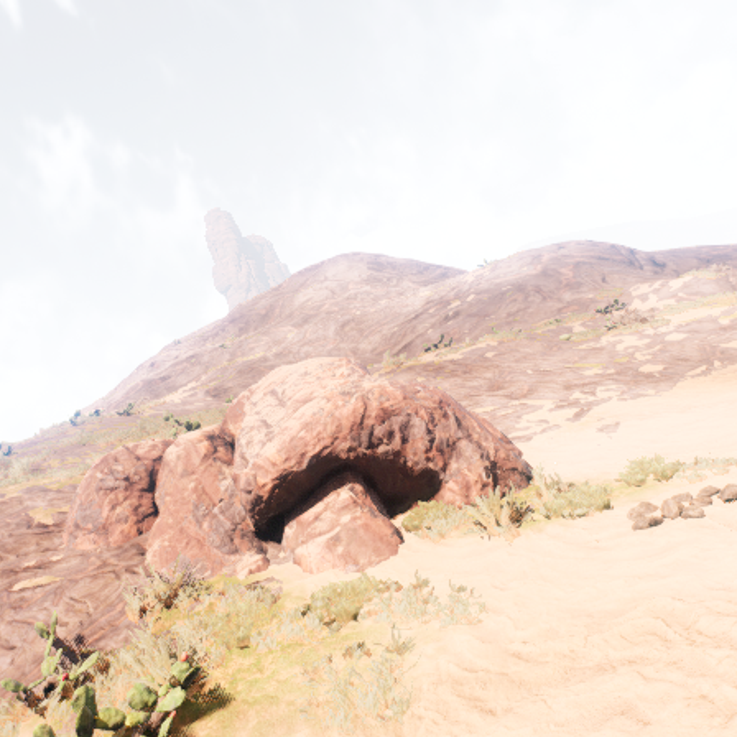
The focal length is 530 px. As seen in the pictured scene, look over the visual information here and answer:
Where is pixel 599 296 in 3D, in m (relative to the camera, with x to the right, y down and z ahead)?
(9.52, -3.02, 22.14)

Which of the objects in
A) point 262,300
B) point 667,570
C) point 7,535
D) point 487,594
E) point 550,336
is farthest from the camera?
point 262,300

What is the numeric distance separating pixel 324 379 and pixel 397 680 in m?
4.02

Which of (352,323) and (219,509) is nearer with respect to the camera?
(219,509)

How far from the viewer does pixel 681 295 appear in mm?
19057

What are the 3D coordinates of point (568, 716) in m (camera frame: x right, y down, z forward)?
(0.90, 1.57, 2.53)

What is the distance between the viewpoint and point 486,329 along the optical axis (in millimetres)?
22265

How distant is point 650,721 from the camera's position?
2.32m

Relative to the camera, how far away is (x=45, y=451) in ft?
41.8

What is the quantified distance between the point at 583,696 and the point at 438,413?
3.84 m

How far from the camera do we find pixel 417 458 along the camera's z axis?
5.95m

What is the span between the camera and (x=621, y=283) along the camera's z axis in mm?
23453

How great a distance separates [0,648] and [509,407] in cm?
792

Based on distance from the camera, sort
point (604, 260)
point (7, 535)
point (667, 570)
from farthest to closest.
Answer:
1. point (604, 260)
2. point (7, 535)
3. point (667, 570)

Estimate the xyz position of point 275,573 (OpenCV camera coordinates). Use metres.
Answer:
(-0.94, 2.03, 5.35)

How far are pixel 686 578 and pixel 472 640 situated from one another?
4.37 ft

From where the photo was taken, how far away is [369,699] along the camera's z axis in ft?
10.0

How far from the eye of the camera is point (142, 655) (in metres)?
4.06

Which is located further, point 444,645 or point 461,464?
point 461,464

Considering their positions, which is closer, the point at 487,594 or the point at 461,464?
the point at 487,594

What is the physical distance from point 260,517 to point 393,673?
278 centimetres

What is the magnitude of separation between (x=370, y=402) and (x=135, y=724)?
3642mm

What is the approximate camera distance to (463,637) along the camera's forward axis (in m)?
3.45
